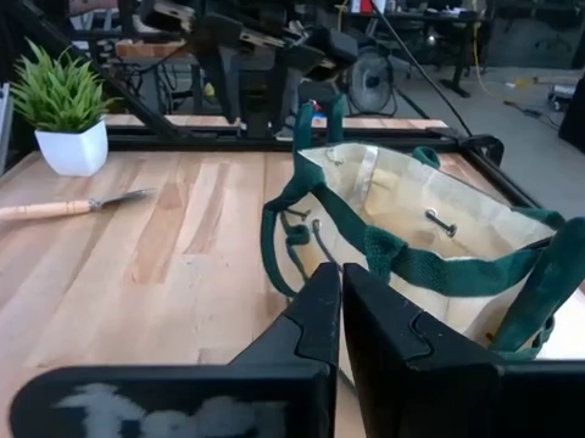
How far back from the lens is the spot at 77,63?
546 mm.

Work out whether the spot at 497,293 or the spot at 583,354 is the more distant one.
The spot at 583,354.

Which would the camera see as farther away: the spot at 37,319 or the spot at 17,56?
The spot at 17,56.

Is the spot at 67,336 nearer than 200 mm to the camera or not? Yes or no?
No.

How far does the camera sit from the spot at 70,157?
558 mm.

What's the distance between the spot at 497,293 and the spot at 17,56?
671 mm.

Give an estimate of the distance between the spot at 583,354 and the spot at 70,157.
635 mm.

